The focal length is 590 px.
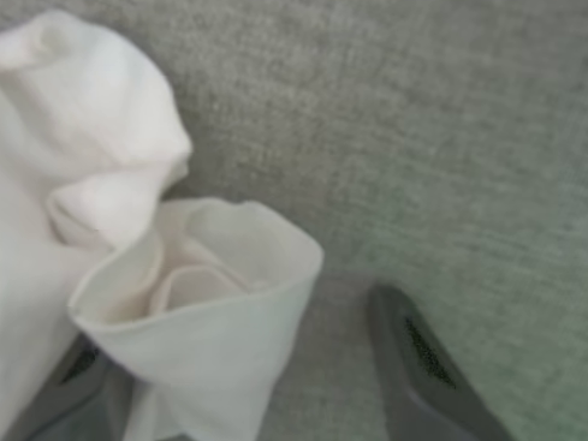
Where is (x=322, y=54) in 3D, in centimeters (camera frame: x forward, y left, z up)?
(8.7, -0.4, 2.4)

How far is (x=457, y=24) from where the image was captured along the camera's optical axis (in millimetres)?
85

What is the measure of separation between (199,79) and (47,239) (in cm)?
3.2

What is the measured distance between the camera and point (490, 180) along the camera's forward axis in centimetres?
8.6

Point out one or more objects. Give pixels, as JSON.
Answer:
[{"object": "bunched cuff", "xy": [200, 302]}]

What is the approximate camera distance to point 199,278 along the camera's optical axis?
0.281 feet

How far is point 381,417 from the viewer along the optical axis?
0.300 feet

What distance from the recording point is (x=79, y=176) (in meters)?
0.09

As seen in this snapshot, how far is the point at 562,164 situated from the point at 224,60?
0.164ft

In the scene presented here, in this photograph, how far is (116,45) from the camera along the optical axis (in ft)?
0.28

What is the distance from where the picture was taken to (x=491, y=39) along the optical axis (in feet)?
0.28

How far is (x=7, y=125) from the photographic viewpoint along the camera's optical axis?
0.267 ft

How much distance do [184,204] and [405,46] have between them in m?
0.04

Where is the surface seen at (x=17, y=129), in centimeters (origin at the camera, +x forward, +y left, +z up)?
(8.2, 4.0, 1.3)

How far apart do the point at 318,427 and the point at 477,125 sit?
5.2 cm
